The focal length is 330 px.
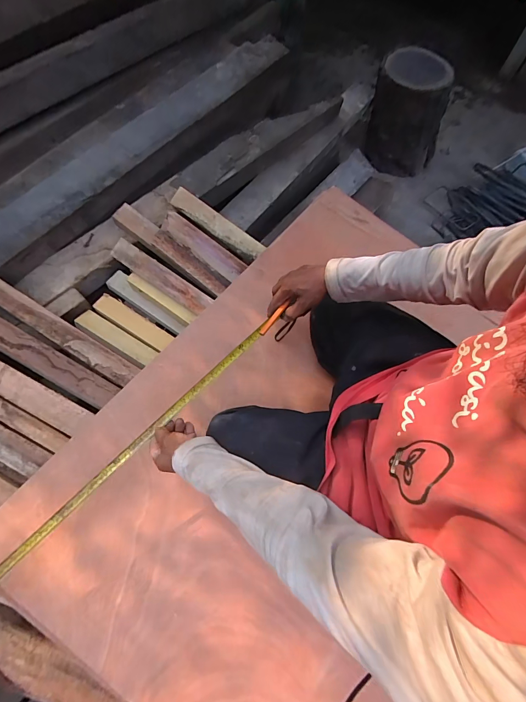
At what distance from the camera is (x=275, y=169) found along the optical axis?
1.19 m

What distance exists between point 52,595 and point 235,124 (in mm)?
1493

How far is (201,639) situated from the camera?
56.9 cm

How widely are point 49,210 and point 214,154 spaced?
1.675 ft

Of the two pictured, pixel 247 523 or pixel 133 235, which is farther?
pixel 133 235

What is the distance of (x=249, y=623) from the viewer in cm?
59.2

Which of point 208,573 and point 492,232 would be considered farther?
point 208,573

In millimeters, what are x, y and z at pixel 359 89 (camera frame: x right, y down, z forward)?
(385, -1044, 1403)

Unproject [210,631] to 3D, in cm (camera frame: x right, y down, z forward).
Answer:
(-9.5, 50.4, 57.6)

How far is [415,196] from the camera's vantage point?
60.96 inches

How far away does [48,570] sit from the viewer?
1.793 feet

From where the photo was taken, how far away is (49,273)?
0.89 metres

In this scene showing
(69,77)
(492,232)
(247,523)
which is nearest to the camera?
(247,523)

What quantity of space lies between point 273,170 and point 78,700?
4.707 ft

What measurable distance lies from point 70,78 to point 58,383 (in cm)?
103.6

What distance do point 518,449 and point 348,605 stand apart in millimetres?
178

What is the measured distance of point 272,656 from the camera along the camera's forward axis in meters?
0.58

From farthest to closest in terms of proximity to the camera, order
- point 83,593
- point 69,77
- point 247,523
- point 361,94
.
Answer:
1. point 361,94
2. point 69,77
3. point 83,593
4. point 247,523

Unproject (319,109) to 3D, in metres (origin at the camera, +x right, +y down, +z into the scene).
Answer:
(0.203, -0.867, 1.251)

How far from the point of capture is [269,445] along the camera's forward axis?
0.55m

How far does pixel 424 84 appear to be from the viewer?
54.43 inches

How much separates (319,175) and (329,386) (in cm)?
89.9

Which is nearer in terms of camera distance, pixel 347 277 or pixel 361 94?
pixel 347 277
